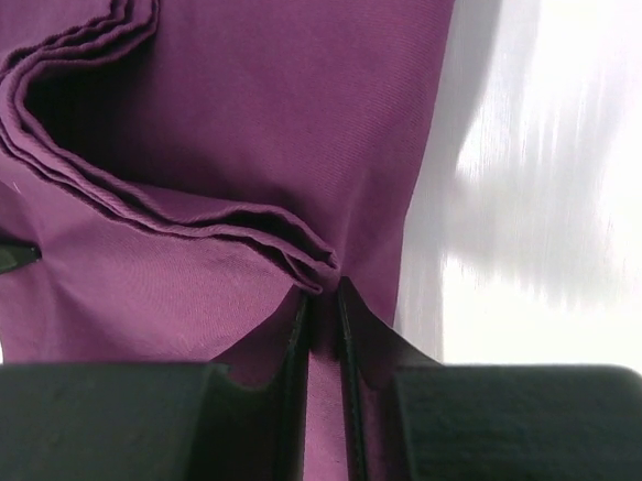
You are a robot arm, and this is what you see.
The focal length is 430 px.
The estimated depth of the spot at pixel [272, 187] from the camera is 142 millimeters.
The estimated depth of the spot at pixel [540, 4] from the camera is 114 millimeters.
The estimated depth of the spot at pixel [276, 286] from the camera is 152 millimeters.
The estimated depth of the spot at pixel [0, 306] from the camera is 249 millimeters.
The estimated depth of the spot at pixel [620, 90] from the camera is 112 millimeters.
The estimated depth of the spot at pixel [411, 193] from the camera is 136 millimeters.
